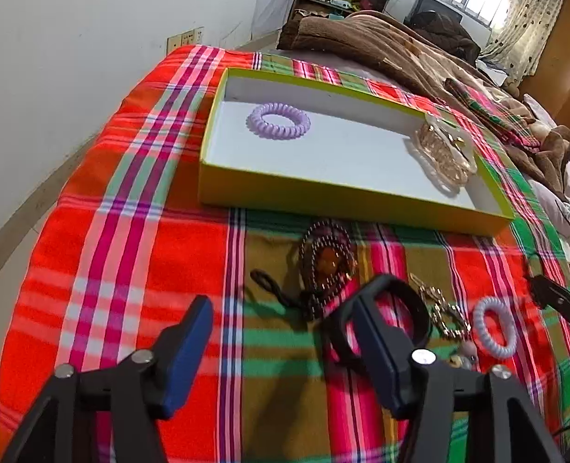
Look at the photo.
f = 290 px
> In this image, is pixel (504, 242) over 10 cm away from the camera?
yep
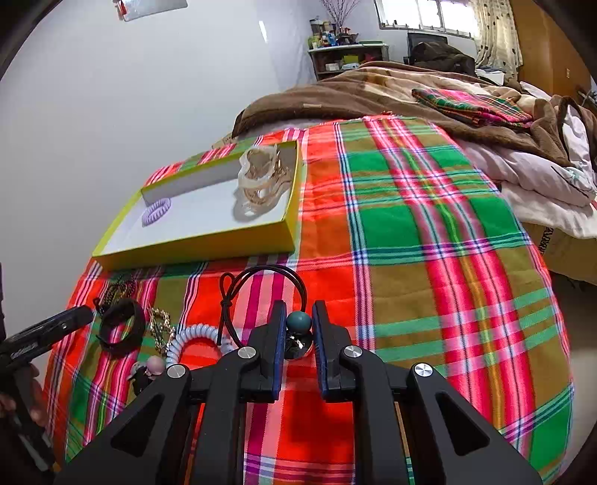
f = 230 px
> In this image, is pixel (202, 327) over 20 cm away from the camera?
nope
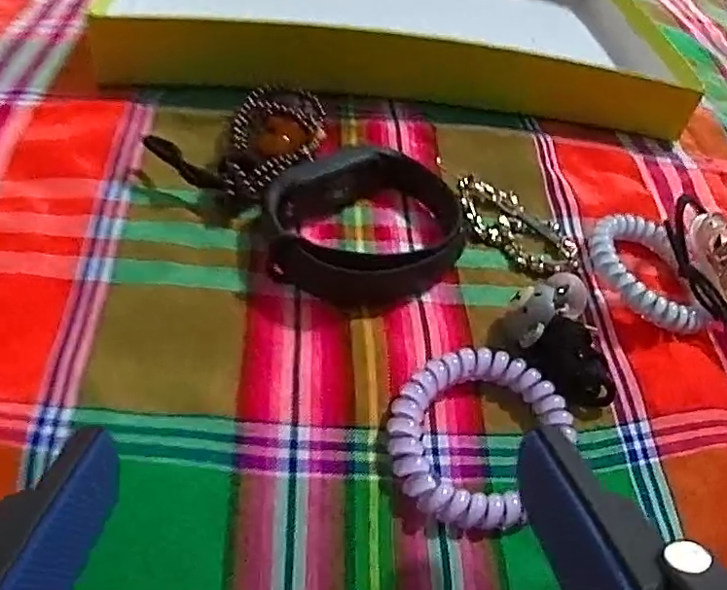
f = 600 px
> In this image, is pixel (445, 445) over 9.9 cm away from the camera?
yep
